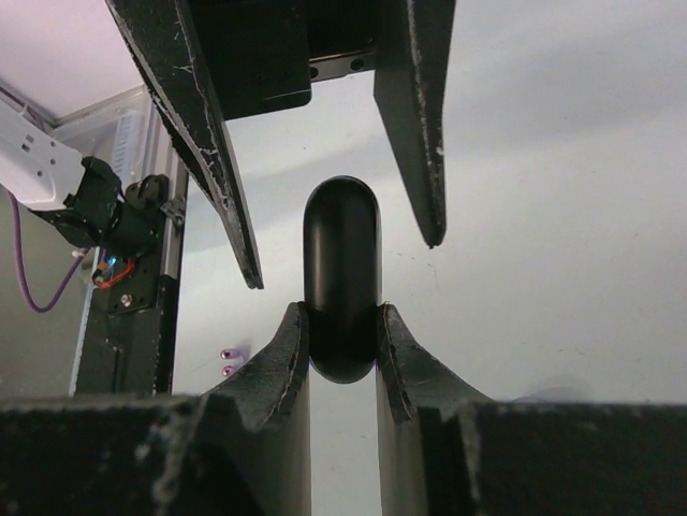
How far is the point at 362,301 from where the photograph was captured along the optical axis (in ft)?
0.45

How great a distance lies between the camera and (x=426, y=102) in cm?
14.4

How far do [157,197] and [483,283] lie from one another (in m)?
0.44

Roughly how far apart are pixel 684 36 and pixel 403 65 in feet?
1.61

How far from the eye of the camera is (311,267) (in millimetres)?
139

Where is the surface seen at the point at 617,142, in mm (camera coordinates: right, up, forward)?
(271, 114, 448)

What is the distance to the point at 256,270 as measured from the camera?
149 mm

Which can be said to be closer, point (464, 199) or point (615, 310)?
point (615, 310)

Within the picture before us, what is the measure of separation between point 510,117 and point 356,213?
16.89 inches

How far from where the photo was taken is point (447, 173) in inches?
19.83

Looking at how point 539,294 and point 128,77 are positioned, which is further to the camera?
point 128,77

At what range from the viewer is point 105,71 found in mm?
762

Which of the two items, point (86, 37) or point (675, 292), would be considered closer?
point (675, 292)

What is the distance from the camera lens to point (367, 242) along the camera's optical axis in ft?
0.46

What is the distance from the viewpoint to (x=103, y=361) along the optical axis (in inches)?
22.13

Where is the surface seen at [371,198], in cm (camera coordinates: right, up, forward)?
(0.9, 1.9, 14.5)

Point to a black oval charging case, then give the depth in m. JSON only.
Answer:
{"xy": [342, 269], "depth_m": 0.136}

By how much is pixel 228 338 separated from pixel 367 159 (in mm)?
261
